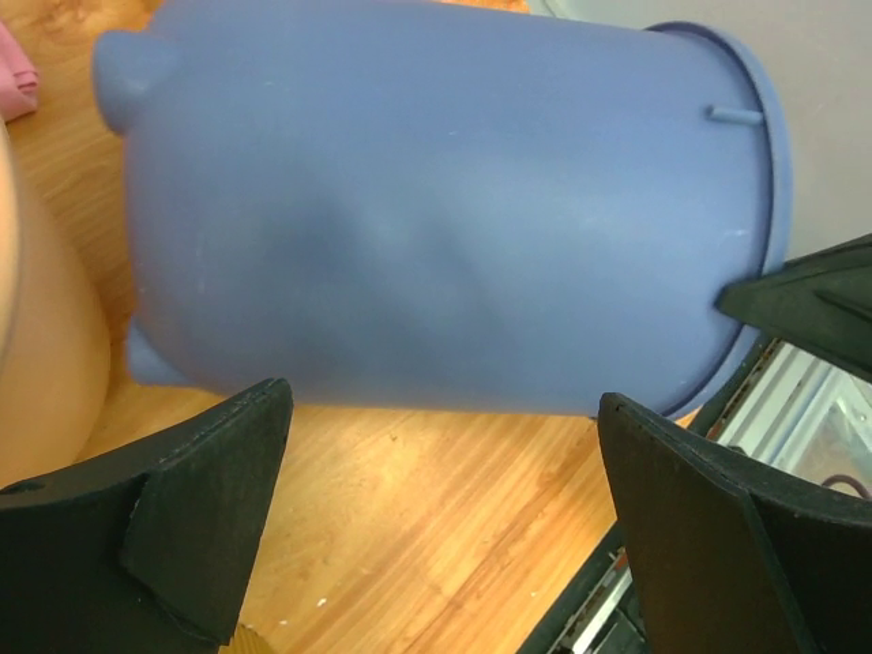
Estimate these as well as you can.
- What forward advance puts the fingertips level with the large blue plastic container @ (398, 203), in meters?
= 0.080
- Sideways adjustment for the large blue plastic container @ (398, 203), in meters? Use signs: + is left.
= 0.018
